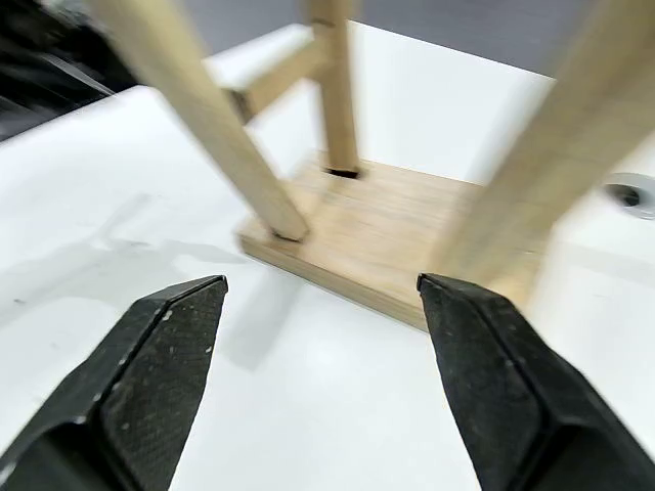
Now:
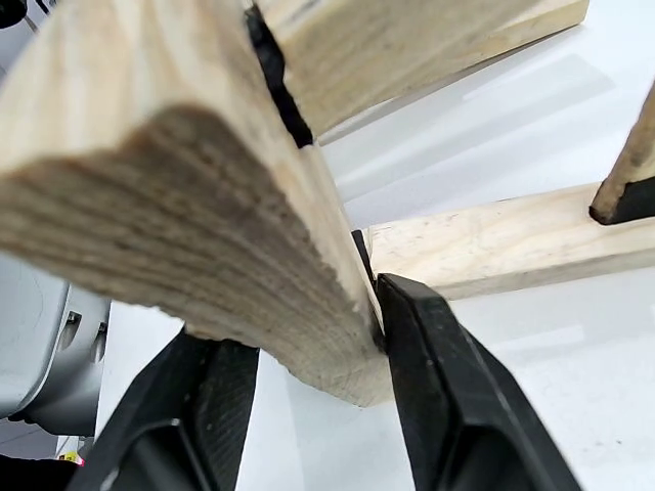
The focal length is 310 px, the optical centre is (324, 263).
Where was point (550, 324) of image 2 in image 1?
[375, 447]
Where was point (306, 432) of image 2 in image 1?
out of view
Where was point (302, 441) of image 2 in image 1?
out of view
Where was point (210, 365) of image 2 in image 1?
on the gripper
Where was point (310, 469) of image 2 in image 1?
out of view
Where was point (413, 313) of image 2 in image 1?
on the gripper
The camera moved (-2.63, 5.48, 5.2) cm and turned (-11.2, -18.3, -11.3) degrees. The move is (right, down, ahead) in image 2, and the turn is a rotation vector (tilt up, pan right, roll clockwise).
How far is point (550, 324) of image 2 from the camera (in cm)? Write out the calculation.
Same point in image 1: (375, 447)
Lens distortion: small
With the camera's turn undone = (375, 447) rotated by (11.2, 18.3, 11.3) degrees = (442, 400)
Parallax in x = 442 - 550 = -108 px
Pixels from centre = 442 - 324 = 118 px
Depth = (focal length * move right - pixels from centre * move ahead) / parallax = (310 * (-2.63) - 118 * 5.2) / (-108) = (-815.3 - 613.6) / (-108) = -1428.9 / (-108) = 13.2 cm
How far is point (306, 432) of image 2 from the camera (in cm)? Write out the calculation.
Same point in image 1: out of view, so can't triangulate
Depth ≈ 14.6 cm
